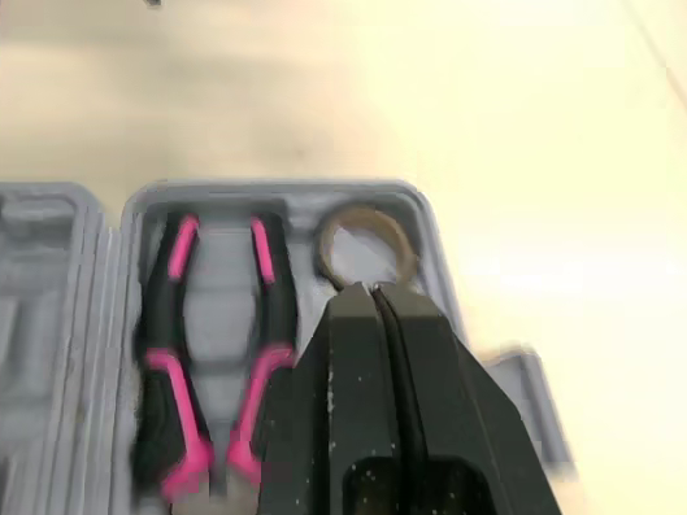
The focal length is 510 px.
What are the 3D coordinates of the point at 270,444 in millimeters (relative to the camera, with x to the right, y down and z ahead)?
(-9, 22, 60)

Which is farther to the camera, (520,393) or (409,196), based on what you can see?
(409,196)

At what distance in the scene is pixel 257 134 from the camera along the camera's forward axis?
0.233m

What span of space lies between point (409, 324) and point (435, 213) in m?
0.155

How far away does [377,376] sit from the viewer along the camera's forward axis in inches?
2.55

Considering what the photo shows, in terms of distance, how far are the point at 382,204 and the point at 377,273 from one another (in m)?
0.030

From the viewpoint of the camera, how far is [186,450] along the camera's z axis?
14.6 centimetres

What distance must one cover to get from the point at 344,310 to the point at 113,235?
12.6 cm

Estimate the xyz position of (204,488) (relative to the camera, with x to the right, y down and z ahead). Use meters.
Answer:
(-0.040, 0.066, 0.144)

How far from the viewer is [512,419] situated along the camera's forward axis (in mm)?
63

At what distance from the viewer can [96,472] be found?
141 millimetres

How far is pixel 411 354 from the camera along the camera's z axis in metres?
0.068

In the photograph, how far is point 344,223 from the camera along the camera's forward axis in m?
0.196

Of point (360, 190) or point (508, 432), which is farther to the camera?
point (360, 190)

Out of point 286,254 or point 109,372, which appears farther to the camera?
point 286,254

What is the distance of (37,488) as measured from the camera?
13.6cm
